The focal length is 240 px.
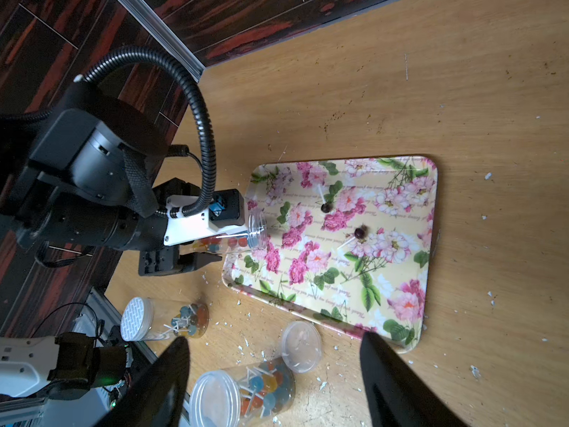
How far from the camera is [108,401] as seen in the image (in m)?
0.462

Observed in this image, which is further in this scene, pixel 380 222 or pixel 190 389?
pixel 190 389

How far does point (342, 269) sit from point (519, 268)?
0.164 metres

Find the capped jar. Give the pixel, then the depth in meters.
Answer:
(161, 321), 0.341 meters

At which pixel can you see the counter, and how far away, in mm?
(479, 111), 295 mm

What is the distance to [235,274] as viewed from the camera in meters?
0.406

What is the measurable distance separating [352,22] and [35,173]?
1.754ft

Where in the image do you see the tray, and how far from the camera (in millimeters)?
(349, 295), 299 millimeters

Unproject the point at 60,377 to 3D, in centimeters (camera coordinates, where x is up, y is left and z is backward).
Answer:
(-24.4, 35.9, -36.3)

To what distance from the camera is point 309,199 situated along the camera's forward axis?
375 millimetres

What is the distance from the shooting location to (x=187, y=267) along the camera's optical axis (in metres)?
0.266

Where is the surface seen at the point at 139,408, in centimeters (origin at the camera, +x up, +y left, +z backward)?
(-5.0, 4.0, -6.4)

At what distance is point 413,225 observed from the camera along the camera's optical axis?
0.288 meters

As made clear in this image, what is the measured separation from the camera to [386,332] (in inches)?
10.54

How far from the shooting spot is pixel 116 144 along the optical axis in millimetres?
161

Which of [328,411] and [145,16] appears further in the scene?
[145,16]

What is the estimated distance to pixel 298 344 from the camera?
1.020 ft

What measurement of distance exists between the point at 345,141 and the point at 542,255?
24.8 cm

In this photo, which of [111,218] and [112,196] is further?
[111,218]

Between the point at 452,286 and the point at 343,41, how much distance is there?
432 mm
